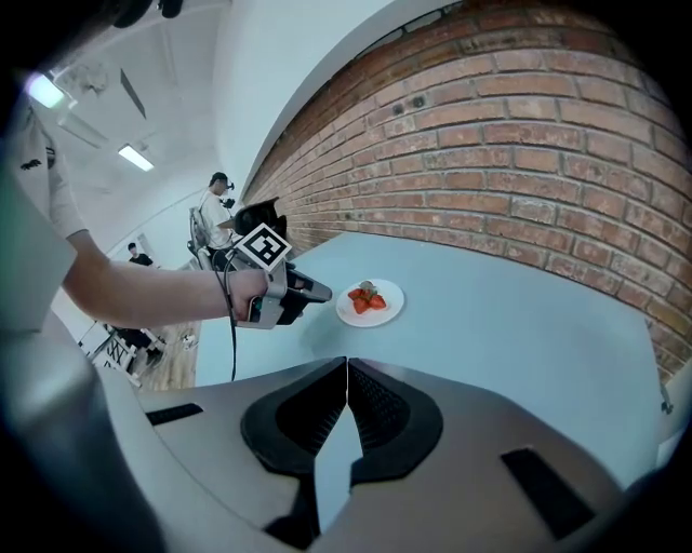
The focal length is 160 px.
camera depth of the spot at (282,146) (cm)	91
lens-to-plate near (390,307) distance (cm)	33
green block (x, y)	Green block not visible.
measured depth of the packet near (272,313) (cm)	Packet not found.
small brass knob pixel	Not in this picture.
